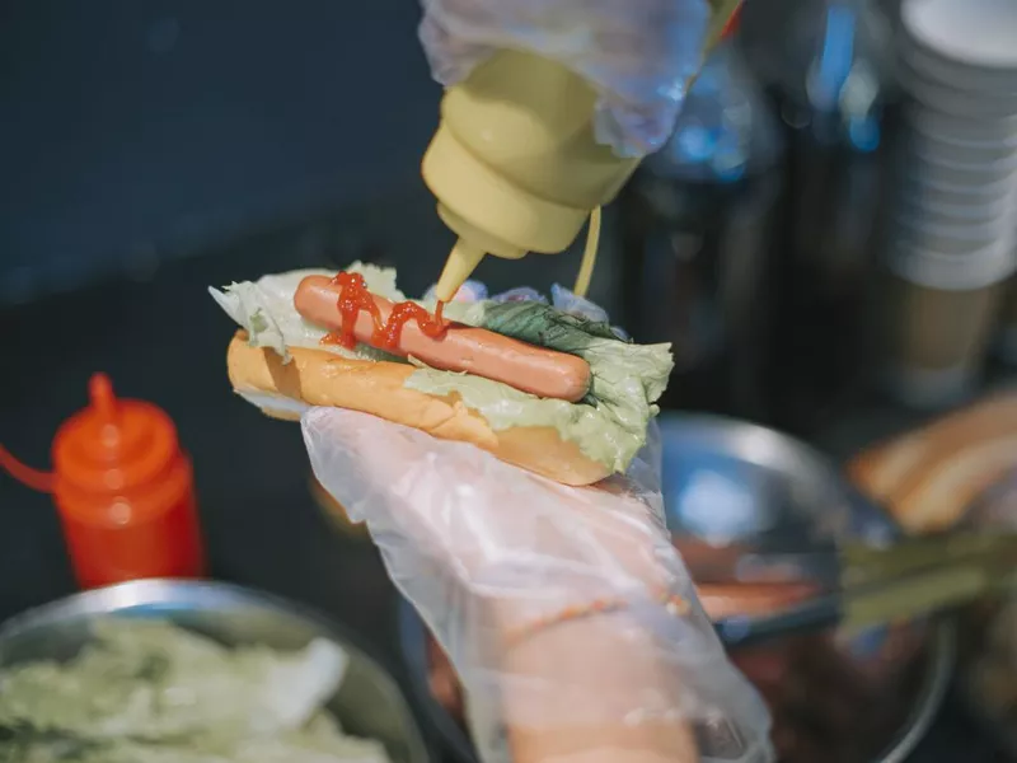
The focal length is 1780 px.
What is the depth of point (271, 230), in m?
1.183
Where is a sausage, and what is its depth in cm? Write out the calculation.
Position in the image: (457, 347)
Edge pixels: (294, 296), (589, 385)
Span in pixels = sqrt((589 - 294)**2 + (385 - 296)**2) = 308 px
Actual span ~ 11.4 cm
Distance = focal length * actual span / span in pixels = 1780 * 11.4 / 308 = 65.9 cm
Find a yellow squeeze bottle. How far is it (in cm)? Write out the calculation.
Position in the image: (518, 162)
Edge pixels: (449, 299), (556, 62)
Span in pixels = sqrt((556 - 449)**2 + (299 - 62)**2) = 260 px
Actual span ~ 8.7 cm
Distance = focal length * actual span / span in pixels = 1780 * 8.7 / 260 = 59.6 cm
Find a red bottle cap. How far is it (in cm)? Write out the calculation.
Position in the image: (112, 444)
Edge pixels: (54, 463), (174, 426)
Span in pixels = sqrt((174 - 54)**2 + (463 - 426)**2) = 126 px
Actual span ~ 6.4 cm
Distance = focal length * actual span / span in pixels = 1780 * 6.4 / 126 = 90.4 cm
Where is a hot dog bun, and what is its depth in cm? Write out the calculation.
Position in the image: (394, 407)
Edge pixels: (226, 354), (608, 472)
Span in pixels = sqrt((608 - 226)**2 + (472 - 354)**2) = 400 px
Actual span ~ 15.1 cm
Distance = focal length * actual span / span in pixels = 1780 * 15.1 / 400 = 67.2 cm
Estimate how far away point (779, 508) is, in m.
1.034
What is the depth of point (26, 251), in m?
1.135
